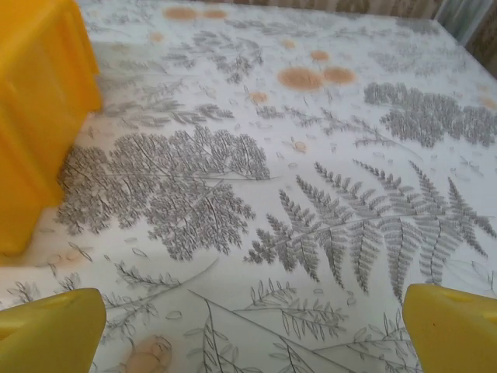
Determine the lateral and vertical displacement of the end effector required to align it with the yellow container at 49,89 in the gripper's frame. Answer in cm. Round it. Move the gripper 11 centimeters left and 5 centimeters up.
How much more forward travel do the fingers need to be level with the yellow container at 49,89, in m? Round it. About 0.10 meters, forward only.
